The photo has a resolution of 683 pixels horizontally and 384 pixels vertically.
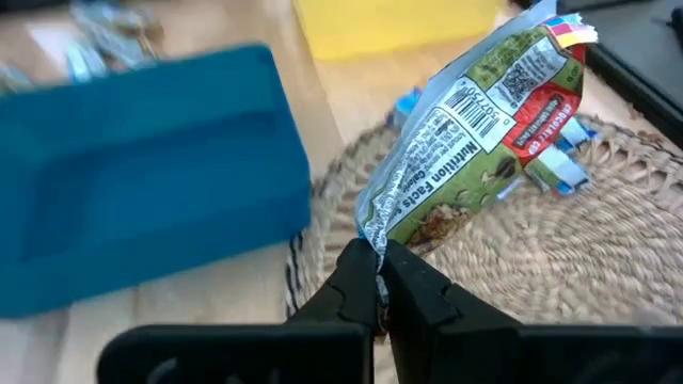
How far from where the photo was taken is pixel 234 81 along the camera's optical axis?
33.7 cm

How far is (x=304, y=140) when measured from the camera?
343mm

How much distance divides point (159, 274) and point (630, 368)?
0.901 feet

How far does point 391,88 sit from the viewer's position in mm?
383

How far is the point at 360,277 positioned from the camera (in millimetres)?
77

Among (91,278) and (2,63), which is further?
(2,63)

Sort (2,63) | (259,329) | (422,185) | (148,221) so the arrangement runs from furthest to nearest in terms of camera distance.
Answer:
(2,63), (148,221), (422,185), (259,329)

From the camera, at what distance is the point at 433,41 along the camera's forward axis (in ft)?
1.398

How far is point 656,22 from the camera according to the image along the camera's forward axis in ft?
1.395

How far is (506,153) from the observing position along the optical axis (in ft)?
0.371

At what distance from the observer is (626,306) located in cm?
23.3

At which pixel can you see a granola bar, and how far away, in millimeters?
[470,117], 111 millimeters

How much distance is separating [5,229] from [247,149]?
0.672 ft

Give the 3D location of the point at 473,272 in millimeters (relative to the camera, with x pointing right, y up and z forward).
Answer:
(94, -56, 250)

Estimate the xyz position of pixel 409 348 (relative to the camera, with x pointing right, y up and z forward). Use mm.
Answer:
(14, -33, 75)

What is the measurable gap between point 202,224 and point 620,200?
0.324 m

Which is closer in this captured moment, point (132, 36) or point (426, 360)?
point (426, 360)

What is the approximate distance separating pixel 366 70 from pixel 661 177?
0.299 metres
